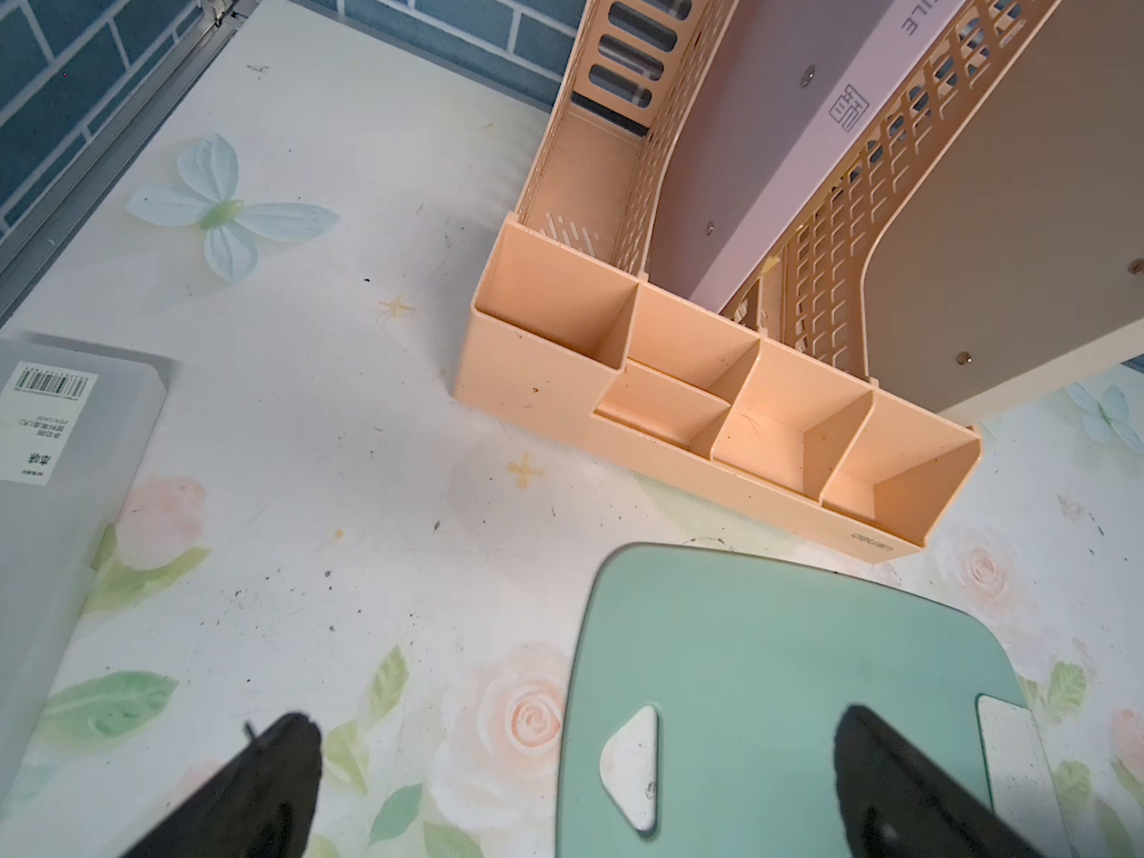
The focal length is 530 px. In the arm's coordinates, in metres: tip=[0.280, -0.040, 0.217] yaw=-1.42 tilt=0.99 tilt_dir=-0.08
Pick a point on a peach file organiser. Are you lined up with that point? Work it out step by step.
Peach file organiser: at (663, 379)
Going straight down, the gripper lands at: (437, 718)
Offset right in the picture ≈ 0.104 m
Offset up in the picture ≈ 0.165 m
Picture right, in the arm's axes = (cos(yaw), sin(yaw)) = (cos(-1.42), sin(-1.42)) = (0.150, -0.989)
Picture up, in the arm's axes = (-sin(yaw), cos(yaw)) = (0.989, 0.150)
Move = offset right × picture right + offset up × picture up = 0.104 × (0.150, -0.989) + 0.165 × (0.989, 0.150) = (0.179, -0.078) m
New position = tip + move = (0.280, -0.040) + (0.179, -0.078) = (0.459, -0.118) m
Length of the move = √(0.179² + (-0.078)²) = 0.195 m
Lined up (within 0.02 m)? 0.195 ≥ 0.02, so no
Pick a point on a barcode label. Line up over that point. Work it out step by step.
Barcode label: at (48, 383)
Going straight down, the gripper lands at: (437, 718)
Offset right in the picture ≈ -0.204 m
Offset up in the picture ≈ 0.136 m
Picture right, in the arm's axes = (cos(yaw), sin(yaw)) = (cos(-1.42), sin(-1.42)) = (0.150, -0.989)
Picture up, in the arm's axes = (-sin(yaw), cos(yaw)) = (0.989, 0.150)
Move = offset right × picture right + offset up × picture up = -0.204 × (0.150, -0.989) + 0.136 × (0.989, 0.150) = (0.104, 0.222) m
New position = tip + move = (0.280, -0.040) + (0.104, 0.222) = (0.384, 0.182) m
Length of the move = √(0.104² + 0.222²) = 0.245 m
Lined up to begin with (within 0.02 m)? 0.245 ≥ 0.02, so no
